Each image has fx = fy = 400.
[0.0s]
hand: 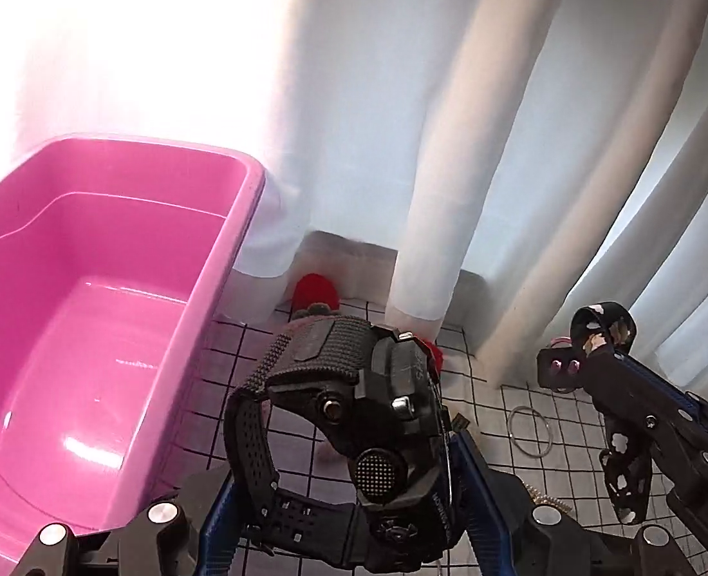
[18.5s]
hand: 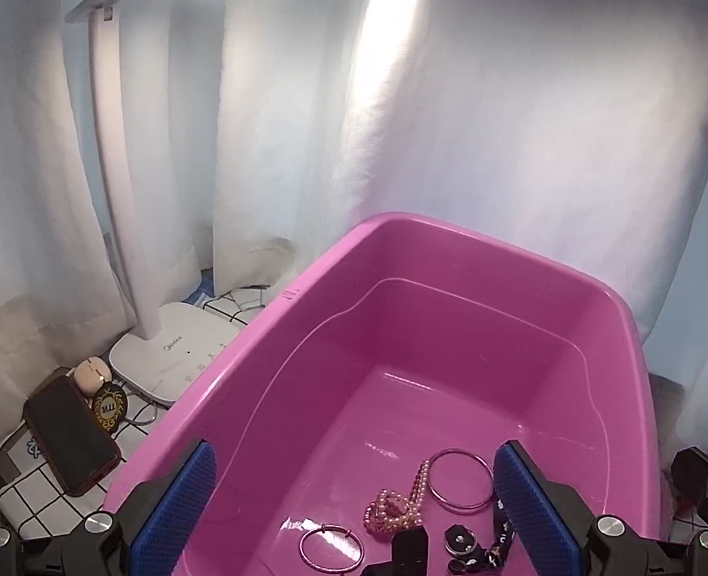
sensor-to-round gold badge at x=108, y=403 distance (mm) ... 363
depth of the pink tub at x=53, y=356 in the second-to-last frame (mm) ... 328
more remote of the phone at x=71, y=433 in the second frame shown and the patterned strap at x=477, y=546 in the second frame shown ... phone
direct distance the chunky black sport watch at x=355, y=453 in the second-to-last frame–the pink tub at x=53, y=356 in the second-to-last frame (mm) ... 407
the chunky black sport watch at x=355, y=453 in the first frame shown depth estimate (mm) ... 78
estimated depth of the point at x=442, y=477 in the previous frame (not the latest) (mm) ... 81
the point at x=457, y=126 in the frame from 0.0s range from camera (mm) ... 292
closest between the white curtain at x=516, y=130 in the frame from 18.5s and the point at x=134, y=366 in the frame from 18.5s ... white curtain at x=516, y=130 in the frame from 18.5s
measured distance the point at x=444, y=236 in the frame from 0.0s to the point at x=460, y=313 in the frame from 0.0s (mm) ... 196
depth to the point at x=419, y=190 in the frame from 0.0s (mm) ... 350
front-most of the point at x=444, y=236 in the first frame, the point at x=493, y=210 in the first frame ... point at x=444, y=236 in the first frame
